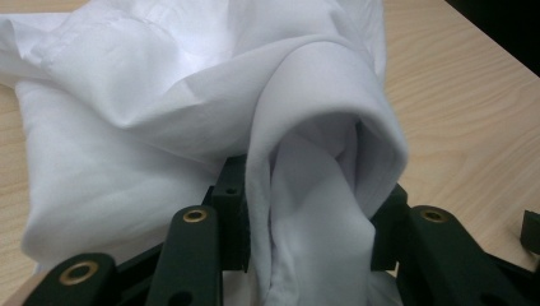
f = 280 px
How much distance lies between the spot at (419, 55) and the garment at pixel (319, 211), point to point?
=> 0.269 m.
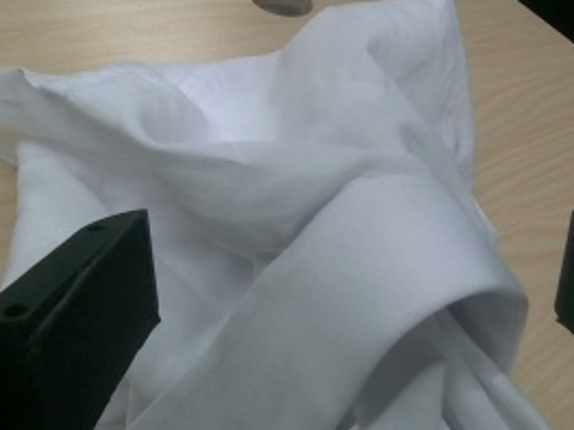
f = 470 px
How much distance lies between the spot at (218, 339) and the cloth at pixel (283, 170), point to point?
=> 0.048 m.
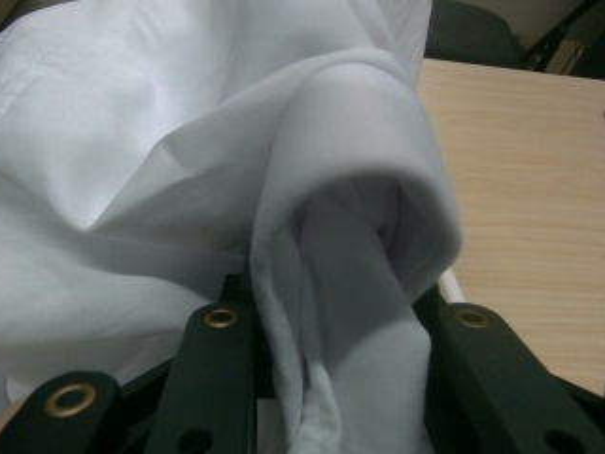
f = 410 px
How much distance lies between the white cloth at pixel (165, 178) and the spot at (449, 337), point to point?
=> 0.065 m.
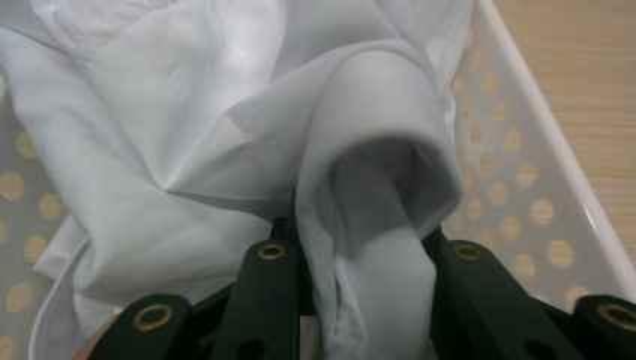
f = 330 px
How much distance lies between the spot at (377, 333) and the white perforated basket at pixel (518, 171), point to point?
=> 0.086 m.
